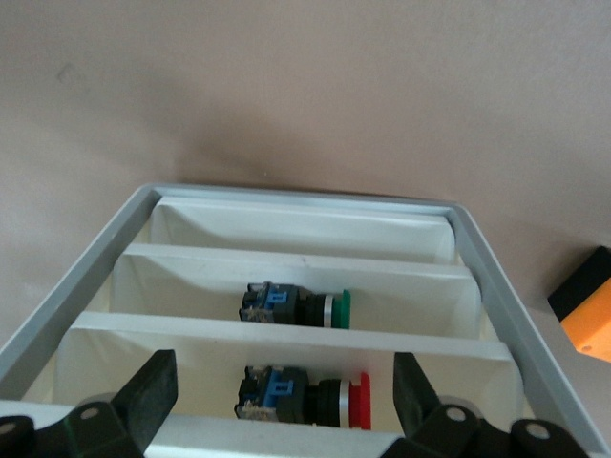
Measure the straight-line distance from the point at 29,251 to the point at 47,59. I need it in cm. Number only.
22.5
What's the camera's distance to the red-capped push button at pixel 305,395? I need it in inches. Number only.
8.5
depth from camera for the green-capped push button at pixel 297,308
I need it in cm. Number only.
26.4
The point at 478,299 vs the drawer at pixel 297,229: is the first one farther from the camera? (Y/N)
N
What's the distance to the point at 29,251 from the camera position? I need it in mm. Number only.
410
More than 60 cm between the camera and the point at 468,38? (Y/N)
N
